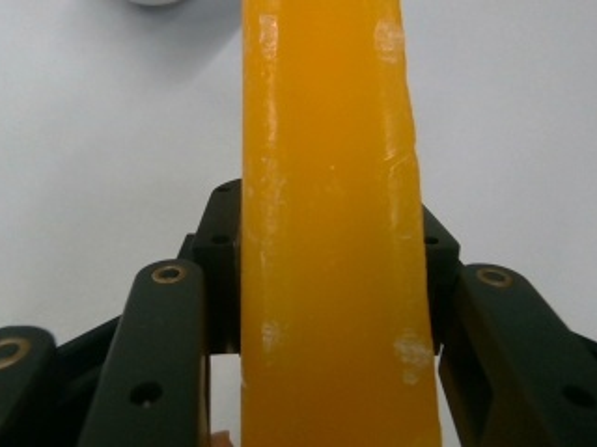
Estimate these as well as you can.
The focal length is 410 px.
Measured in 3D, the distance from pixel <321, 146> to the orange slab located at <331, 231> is 0.7 in.
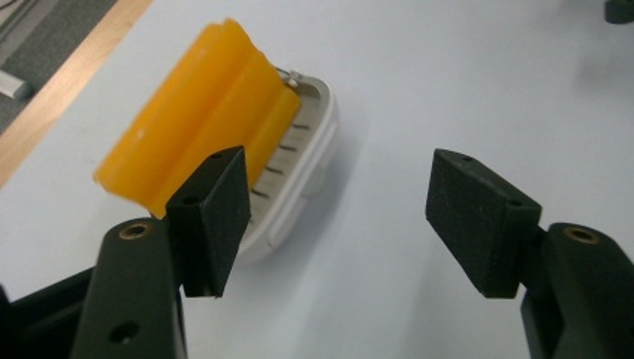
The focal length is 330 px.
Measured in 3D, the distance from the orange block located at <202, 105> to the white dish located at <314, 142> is 2.5 in.
